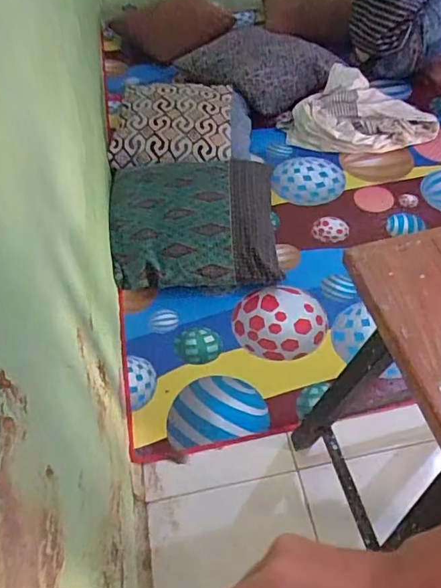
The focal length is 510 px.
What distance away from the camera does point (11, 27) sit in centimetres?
91.7

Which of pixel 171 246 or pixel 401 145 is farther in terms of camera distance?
pixel 401 145

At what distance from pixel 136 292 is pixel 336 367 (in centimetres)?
49.9

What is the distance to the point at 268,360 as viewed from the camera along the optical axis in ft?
3.722

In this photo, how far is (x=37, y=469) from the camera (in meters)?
0.492

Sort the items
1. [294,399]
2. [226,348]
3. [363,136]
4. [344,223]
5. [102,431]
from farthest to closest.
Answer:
1. [363,136]
2. [344,223]
3. [226,348]
4. [294,399]
5. [102,431]

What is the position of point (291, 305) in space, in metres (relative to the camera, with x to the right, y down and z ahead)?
(0.171, 0.027, 1.222)

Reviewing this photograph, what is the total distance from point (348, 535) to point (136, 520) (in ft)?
1.280

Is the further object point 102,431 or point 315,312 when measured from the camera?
point 315,312

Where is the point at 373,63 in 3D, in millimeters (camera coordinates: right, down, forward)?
(510, -768, 1674)

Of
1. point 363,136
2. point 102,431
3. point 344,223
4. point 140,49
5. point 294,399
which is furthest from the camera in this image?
point 140,49

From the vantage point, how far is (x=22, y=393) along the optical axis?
0.473m

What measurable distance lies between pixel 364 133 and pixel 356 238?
392 mm

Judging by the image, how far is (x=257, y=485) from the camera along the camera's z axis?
0.985 metres

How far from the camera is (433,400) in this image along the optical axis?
19.25 inches

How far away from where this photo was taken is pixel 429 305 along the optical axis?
0.554 m

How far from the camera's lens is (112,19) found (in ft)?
6.464

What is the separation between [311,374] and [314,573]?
2.657 ft

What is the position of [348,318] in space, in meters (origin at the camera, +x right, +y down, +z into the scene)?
(0.302, 0.056, 1.193)

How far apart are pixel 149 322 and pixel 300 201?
1.906 feet

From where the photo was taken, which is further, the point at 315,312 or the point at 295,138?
the point at 295,138

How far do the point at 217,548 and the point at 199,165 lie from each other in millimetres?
926

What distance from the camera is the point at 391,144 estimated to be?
5.043 feet
